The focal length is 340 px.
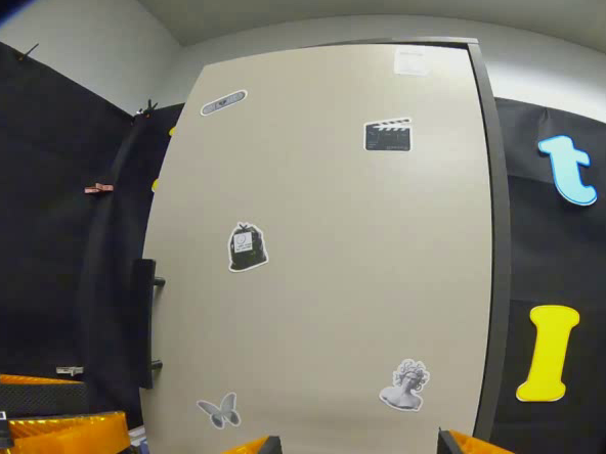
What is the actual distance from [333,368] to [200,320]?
15.1 centimetres

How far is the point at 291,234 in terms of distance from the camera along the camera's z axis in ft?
1.02

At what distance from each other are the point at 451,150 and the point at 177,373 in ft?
1.27

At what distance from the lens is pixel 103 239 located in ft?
3.20

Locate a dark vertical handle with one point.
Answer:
(143, 323)

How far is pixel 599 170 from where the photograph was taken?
644 mm

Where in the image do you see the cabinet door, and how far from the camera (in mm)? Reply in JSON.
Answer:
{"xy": [331, 323], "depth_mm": 272}

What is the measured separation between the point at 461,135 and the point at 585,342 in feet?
2.21

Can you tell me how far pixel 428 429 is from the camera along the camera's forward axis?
0.21 m

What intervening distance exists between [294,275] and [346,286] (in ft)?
0.17

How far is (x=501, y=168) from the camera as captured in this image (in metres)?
0.26

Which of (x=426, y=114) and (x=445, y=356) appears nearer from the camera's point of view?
(x=445, y=356)

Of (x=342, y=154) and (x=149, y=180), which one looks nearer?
(x=342, y=154)

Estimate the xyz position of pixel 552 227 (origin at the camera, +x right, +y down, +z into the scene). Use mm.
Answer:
(606, -31, 639)

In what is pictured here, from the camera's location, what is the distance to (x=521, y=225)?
0.67 m

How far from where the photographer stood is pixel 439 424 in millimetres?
210

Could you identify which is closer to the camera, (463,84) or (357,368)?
(357,368)

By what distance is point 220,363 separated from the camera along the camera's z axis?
0.30m

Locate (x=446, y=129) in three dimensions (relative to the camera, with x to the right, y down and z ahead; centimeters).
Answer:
(13.7, -11.7, 29.3)
